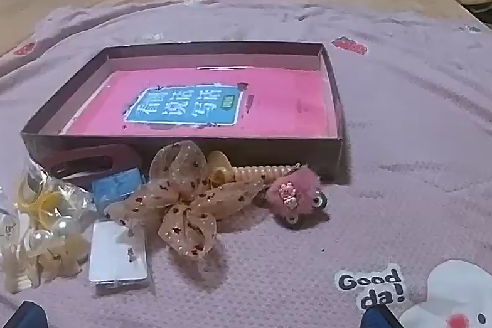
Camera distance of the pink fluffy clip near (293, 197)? 27.1 cm
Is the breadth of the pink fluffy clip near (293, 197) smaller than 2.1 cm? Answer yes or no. no
